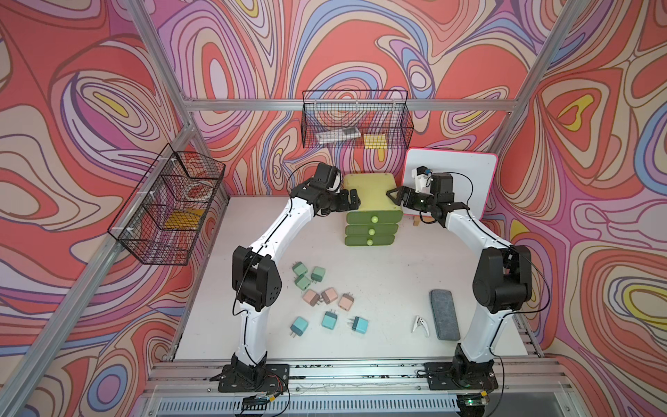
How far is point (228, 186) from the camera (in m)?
1.21
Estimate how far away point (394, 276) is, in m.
0.97
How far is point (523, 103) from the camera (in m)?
0.89
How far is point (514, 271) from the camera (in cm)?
55.2
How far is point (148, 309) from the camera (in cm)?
76.4
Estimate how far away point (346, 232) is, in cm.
96.2
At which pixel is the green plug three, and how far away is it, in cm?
(302, 281), 92.3 cm
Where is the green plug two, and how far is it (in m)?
(318, 272), 0.955 m
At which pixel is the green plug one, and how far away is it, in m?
(299, 268), 0.961 m
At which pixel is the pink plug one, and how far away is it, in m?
(310, 296), 0.901 m
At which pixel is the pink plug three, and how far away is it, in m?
(346, 301), 0.881 m
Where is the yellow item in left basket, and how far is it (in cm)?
(183, 219), 72.9 cm
